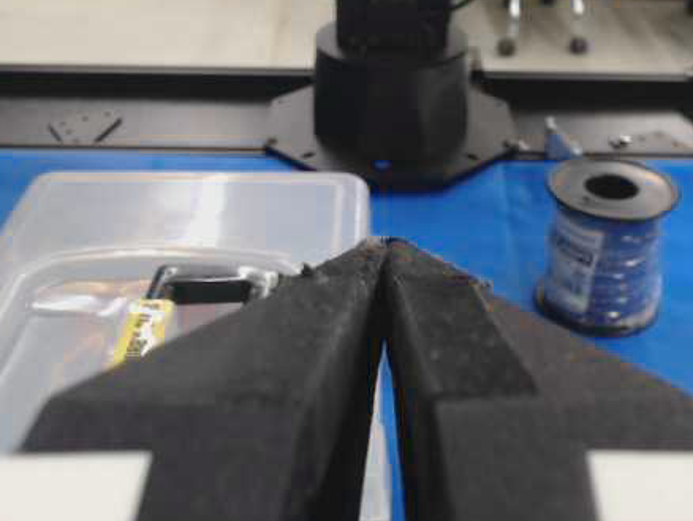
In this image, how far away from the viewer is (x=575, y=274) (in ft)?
2.001

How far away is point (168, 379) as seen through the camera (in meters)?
0.101

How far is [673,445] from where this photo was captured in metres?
0.092

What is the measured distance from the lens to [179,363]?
0.359 ft

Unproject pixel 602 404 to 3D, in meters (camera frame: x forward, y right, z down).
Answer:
(0.095, 0.024, 0.014)

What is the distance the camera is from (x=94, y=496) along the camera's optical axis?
0.298 feet

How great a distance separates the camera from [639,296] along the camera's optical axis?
1.997 feet

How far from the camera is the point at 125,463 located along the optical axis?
8.9cm

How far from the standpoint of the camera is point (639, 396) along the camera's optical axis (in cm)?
9.9

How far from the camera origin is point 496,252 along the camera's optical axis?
70.7 cm
